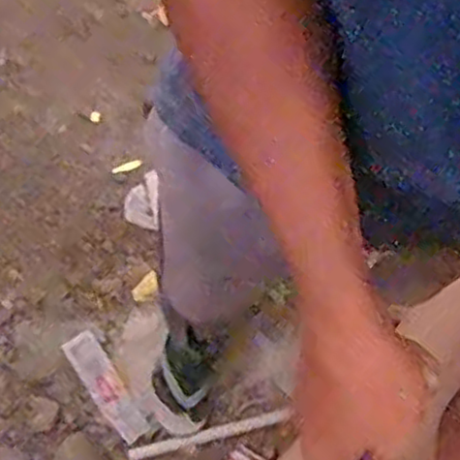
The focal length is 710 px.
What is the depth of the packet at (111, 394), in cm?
122.8
